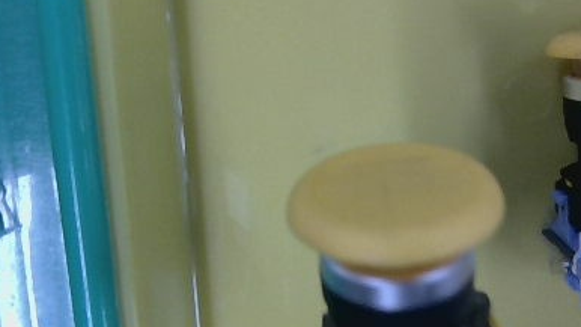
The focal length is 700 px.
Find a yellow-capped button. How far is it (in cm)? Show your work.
Pixel: (396, 210)
Edges: (288, 210), (503, 210)
Apparent span = 503 - 288 = 215 px
Actual span ≈ 4.2 cm
Depth = focal length · actual span / apparent span = 700 · 4.2 / 215 = 13.7 cm
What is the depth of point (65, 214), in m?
0.184
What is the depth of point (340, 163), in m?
0.148
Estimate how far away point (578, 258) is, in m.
0.196
